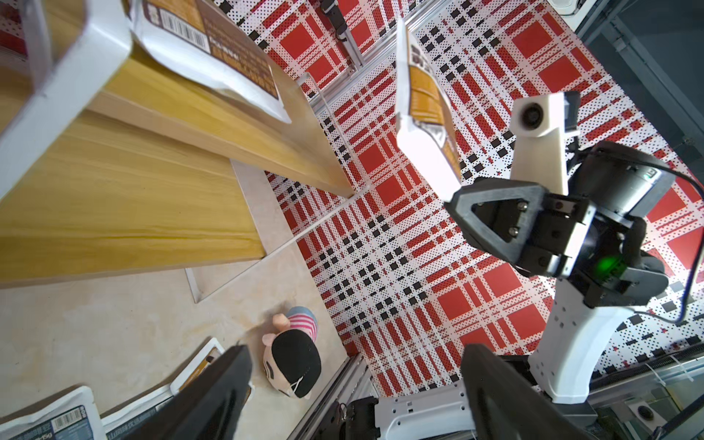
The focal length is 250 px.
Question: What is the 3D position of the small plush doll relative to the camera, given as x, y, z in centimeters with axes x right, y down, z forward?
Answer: (-11.5, 23.9, 44.7)

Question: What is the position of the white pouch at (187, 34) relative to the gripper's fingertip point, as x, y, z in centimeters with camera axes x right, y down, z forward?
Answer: (-8.5, -13.7, 2.9)

